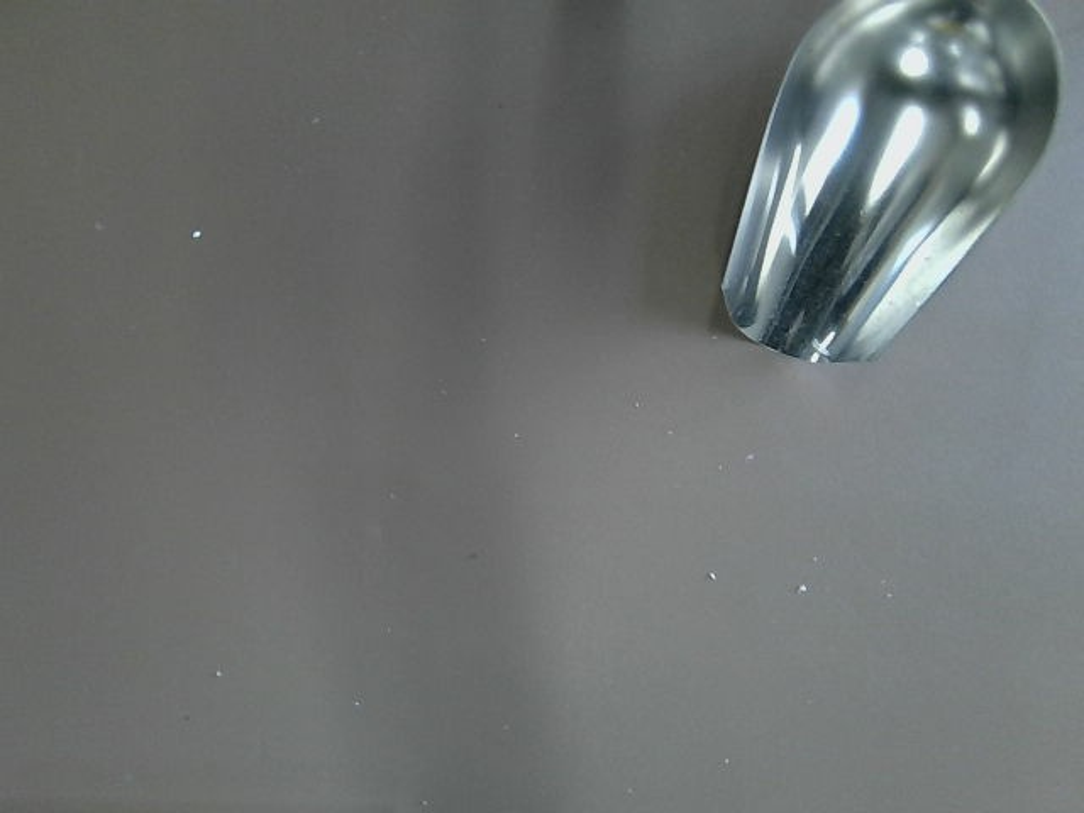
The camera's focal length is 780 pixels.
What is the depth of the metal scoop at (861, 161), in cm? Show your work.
Physical size ~ 9.2 cm
Edge pixels: (768, 130), (1001, 208)
Size in the image = sqrt((1001 - 768)**2 + (208 - 130)**2) = 246 px
Distance = focal length * physical size / size in the image = 780 * 9.2 / 246 = 29.2 cm
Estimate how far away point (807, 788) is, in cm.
35.5
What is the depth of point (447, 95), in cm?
32.5
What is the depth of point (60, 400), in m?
0.35
